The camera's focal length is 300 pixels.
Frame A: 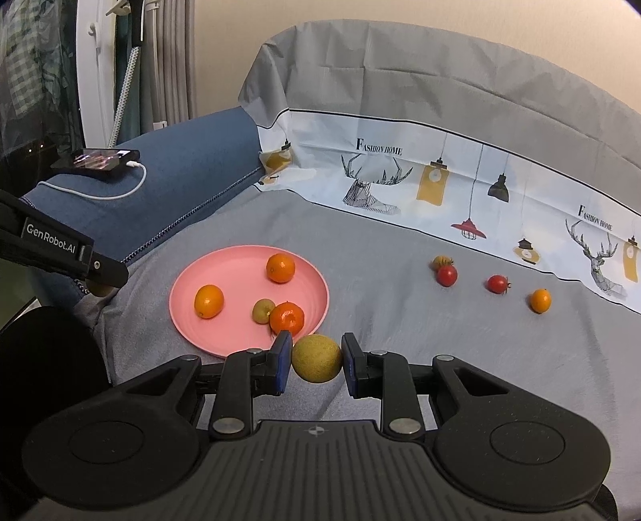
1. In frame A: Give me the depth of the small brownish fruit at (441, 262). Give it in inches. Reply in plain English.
The estimated depth of the small brownish fruit at (441, 262) from the camera is 17.3 inches.
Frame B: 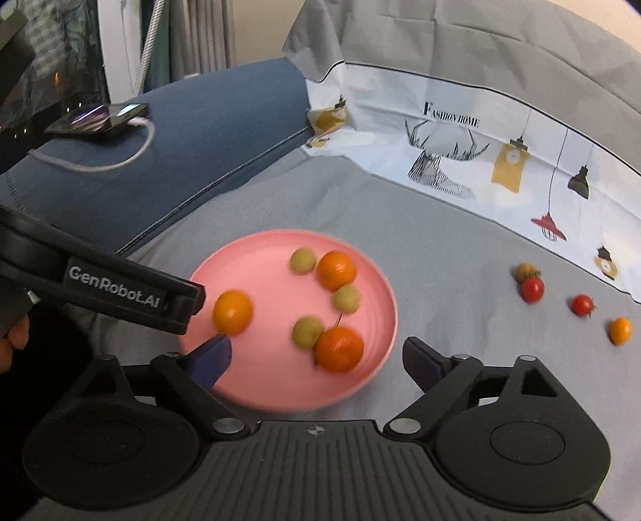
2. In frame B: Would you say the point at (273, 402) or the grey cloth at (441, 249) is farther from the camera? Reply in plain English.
For the point at (273, 402) versus the grey cloth at (441, 249), the deeper object is the grey cloth at (441, 249).
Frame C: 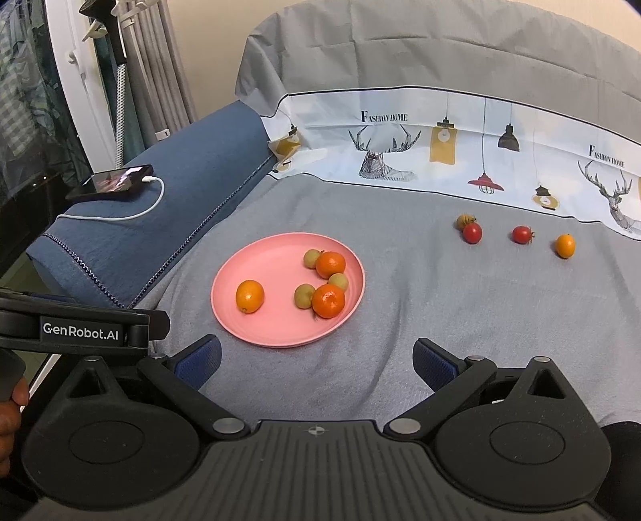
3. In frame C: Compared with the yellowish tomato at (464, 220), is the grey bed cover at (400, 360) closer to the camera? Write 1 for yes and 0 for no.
1
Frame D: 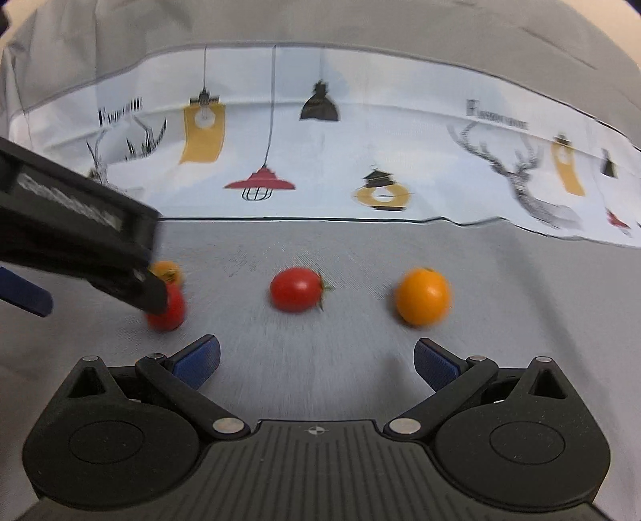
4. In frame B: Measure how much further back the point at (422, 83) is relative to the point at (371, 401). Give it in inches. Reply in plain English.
How much farther the point at (422, 83) is than the point at (371, 401) from the camera: 9.9 inches.
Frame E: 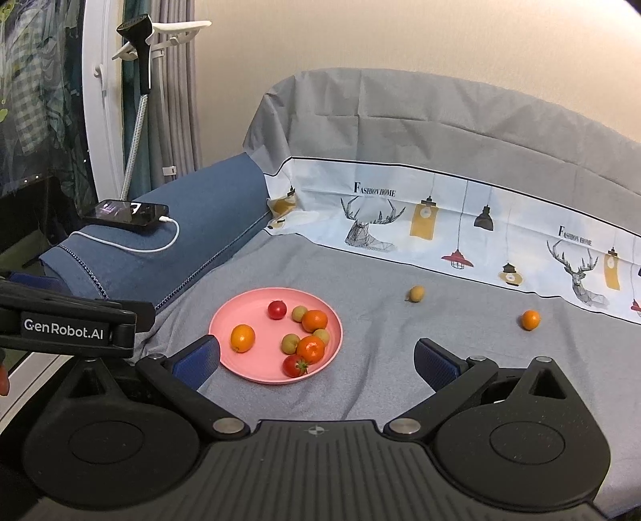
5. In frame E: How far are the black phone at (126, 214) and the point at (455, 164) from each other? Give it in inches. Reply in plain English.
The vector from the black phone at (126, 214) to the point at (455, 164) has a length of 28.4 inches.
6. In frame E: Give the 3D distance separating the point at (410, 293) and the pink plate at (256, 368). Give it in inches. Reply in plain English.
The vector from the point at (410, 293) to the pink plate at (256, 368) has a length of 12.1 inches.
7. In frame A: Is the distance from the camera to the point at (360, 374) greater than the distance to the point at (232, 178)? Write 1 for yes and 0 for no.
0
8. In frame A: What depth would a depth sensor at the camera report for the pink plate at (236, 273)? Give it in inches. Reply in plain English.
The pink plate at (236, 273) is at a depth of 16.1 inches.
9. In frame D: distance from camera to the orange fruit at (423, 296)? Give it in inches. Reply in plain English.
The orange fruit at (423, 296) sits 7.0 inches from the camera.
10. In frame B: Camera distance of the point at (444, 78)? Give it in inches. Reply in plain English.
The distance from the camera to the point at (444, 78) is 17.6 inches.
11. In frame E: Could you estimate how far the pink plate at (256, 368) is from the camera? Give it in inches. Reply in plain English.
As far as I can tell, the pink plate at (256, 368) is 15.3 inches from the camera.
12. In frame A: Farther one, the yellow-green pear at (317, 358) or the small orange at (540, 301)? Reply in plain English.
Of the two, the yellow-green pear at (317, 358) and the small orange at (540, 301), the farther is the small orange.
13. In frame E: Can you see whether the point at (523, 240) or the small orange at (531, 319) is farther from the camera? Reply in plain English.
From the camera's viewpoint, the farther of the point at (523, 240) and the small orange at (531, 319) is the point at (523, 240).
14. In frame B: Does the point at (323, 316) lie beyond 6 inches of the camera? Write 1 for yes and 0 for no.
1
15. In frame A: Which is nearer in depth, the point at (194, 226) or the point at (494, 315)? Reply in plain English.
Between the point at (194, 226) and the point at (494, 315), the one that comes first in depth is the point at (494, 315).
